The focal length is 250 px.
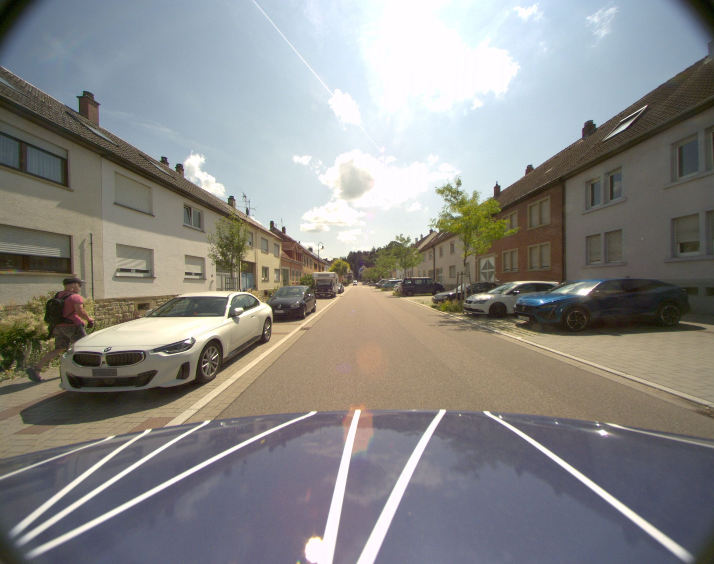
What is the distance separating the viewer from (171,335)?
3.96m

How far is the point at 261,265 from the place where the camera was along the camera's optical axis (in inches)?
946

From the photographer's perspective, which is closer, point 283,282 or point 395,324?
point 395,324

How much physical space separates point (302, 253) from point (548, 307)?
119 ft

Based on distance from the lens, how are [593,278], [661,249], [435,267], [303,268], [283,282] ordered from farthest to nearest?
[303,268]
[435,267]
[283,282]
[593,278]
[661,249]

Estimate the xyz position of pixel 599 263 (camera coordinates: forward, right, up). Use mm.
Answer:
(12774, 12279, 1109)

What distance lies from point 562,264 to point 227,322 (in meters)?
17.8

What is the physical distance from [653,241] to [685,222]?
105cm

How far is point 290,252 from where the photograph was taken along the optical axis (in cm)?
3514

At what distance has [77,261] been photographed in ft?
28.5

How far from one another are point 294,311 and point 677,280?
14841 millimetres

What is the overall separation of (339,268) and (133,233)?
128 feet

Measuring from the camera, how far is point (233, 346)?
4869mm

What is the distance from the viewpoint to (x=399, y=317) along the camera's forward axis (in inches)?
448

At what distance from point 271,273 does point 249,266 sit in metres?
4.46

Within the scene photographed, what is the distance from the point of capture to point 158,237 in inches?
480

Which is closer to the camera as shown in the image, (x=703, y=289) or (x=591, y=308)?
(x=591, y=308)

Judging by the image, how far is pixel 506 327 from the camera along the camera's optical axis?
342 inches

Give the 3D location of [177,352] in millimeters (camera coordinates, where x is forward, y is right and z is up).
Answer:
(3554, -2566, -955)

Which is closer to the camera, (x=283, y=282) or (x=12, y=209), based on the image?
(x=12, y=209)

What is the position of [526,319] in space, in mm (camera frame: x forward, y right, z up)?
(7854, 5270, -1097)

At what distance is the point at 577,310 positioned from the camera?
7.26 meters

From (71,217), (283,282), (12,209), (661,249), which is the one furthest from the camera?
(283,282)
